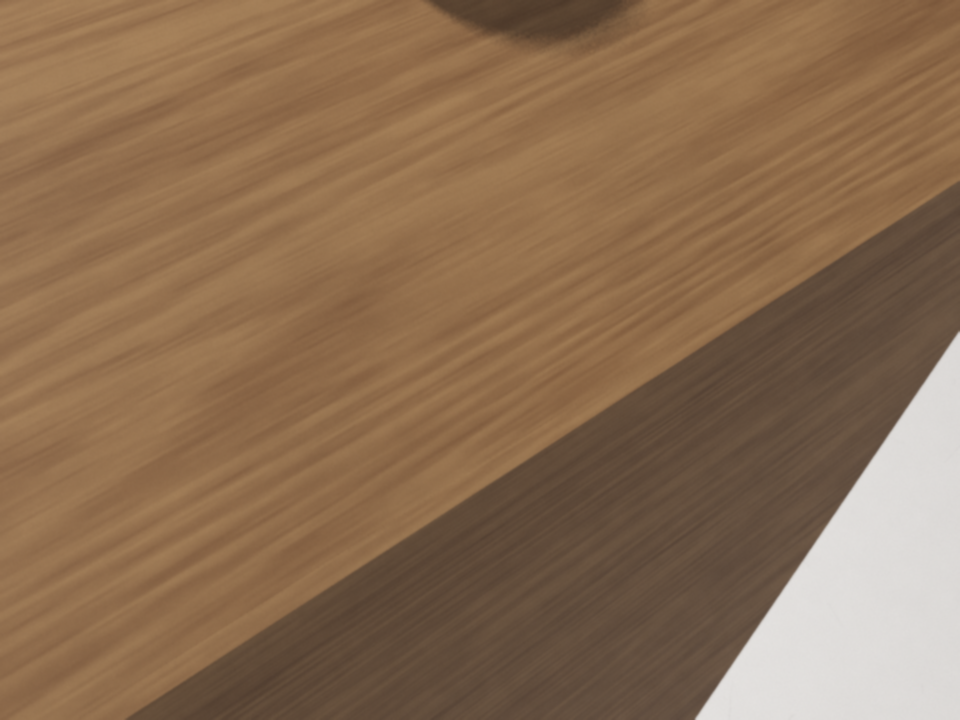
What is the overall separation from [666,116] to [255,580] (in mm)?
159

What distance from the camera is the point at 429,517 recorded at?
0.310m

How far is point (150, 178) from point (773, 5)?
6.71 inches

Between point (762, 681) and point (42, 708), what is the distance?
6.335 ft

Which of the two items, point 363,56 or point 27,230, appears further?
point 363,56

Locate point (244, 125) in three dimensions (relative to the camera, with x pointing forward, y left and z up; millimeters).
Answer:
(362, 48, 48)

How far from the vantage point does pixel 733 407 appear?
40.6 centimetres

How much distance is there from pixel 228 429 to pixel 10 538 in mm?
43

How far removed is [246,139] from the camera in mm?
360

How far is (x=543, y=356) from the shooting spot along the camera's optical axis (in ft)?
1.121

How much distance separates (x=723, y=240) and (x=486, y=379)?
71 mm

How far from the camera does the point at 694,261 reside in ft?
1.212

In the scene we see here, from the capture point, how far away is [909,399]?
1.833ft

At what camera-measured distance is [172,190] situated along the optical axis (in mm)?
346

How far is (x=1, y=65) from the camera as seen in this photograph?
35.6cm

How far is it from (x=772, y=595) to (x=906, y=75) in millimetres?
255

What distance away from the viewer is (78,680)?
0.274 metres

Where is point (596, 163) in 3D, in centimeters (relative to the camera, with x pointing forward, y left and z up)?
(38.2, -2.5, 4.2)

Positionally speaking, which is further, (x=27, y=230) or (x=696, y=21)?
(x=696, y=21)

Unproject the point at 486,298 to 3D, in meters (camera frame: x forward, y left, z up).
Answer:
(0.348, -0.001, 0.012)

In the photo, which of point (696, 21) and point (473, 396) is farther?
point (696, 21)

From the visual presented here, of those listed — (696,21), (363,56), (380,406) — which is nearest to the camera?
(380,406)

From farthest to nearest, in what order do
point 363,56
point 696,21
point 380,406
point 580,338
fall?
point 696,21
point 363,56
point 580,338
point 380,406
